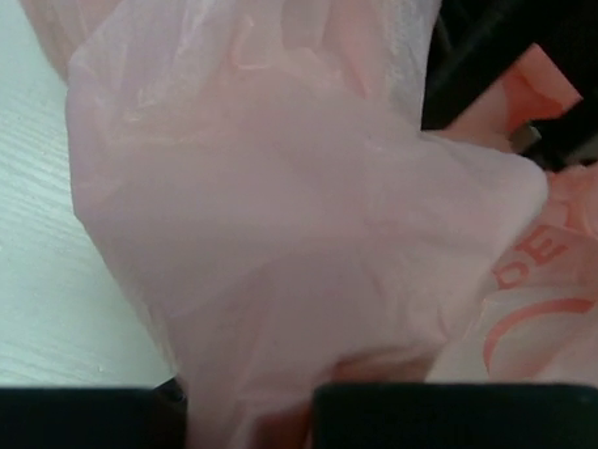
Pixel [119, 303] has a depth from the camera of 200mm.
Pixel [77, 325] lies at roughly 195mm from the camera.
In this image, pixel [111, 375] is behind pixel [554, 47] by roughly 63mm.
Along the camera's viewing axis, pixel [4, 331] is 187mm out.
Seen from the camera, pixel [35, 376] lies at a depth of 188mm.
